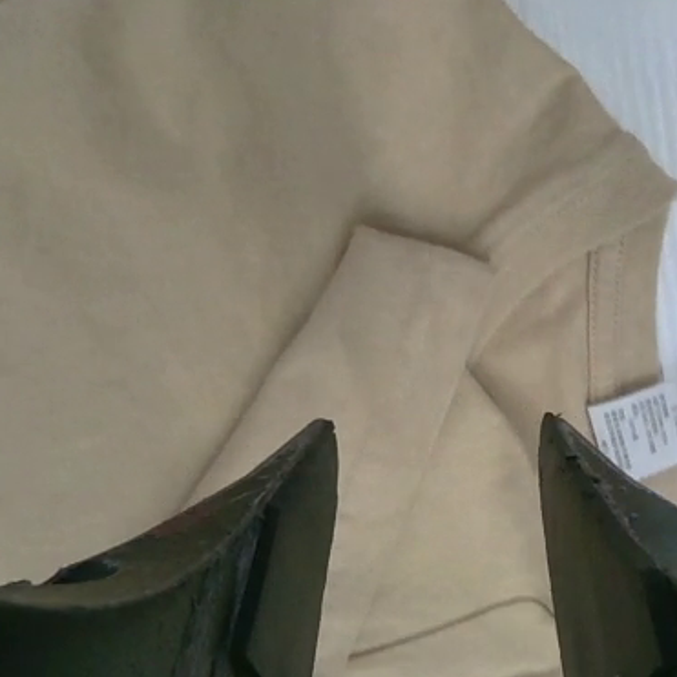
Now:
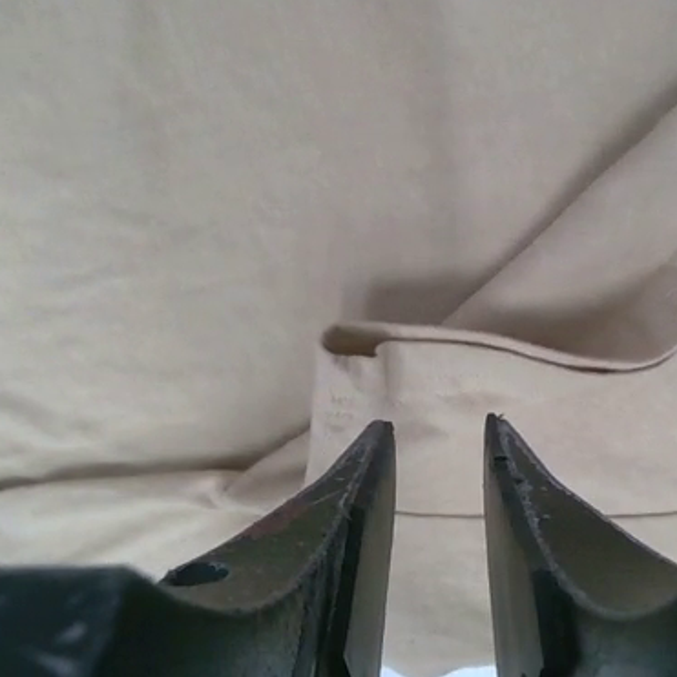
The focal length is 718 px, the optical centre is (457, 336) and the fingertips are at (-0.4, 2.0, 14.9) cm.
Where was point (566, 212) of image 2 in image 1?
[262, 391]
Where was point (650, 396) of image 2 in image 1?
[388, 530]
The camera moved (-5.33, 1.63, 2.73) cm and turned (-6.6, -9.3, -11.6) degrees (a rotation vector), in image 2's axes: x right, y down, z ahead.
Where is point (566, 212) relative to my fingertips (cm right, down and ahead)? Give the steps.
In image 1: (262, 391)
Lens distortion: small
Corrected for the turn = (262, 391) rotated by (6.6, 9.3, 11.6) degrees = (384, 281)
Shift in x = 384 - 566 = -182 px
Pixels from centre = 384 - 457 = -73 px
Depth = (focal length * move right - pixels from centre * move ahead) / shift = (718 * (-5.33) - (-73) * 2.73) / (-182) = (-3826.94 - (-199.29)) / (-182) = -3627.65 / (-182) = 19.9 cm
Right of the camera = (x - centre x) * depth / focal length = (566 - 457) * 19.9 / 718 = 3.0 cm
Down from the camera = (y - centre y) * depth / focal length = (212 - 336) * 19.9 / 718 = -3.4 cm
Offset = (right, down, depth) - fingertips = (3.0, -3.4, 19.9) - (-0.4, 2.0, 14.9) = (3.4, -5.4, 5.0) cm
Between the fingers? no
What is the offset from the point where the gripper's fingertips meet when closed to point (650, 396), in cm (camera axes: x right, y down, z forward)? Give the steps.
In image 1: (388, 530)
Lens distortion: small
Corrected for the turn = (388, 530) rotated by (6.6, 9.3, 11.6) degrees = (476, 437)
Shift in x = 476 - 650 = -174 px
Pixels from centre = 476 - 457 = 19 px
Depth = (focal length * move right - pixels from centre * move ahead) / shift = (718 * (-5.33) - 19 * 2.73) / (-174) = (-3826.94 - 51.87) / (-174) = -3878.81 / (-174) = 22.3 cm
Right of the camera = (x - centre x) * depth / focal length = (650 - 457) * 22.3 / 718 = 6.0 cm
Down from the camera = (y - centre y) * depth / focal length = (396 - 336) * 22.3 / 718 = 1.9 cm
Offset = (right, down, depth) - fingertips = (6.0, 1.9, 22.3) - (-0.4, 2.0, 14.9) = (6.4, -0.1, 7.4) cm
Between the fingers? no
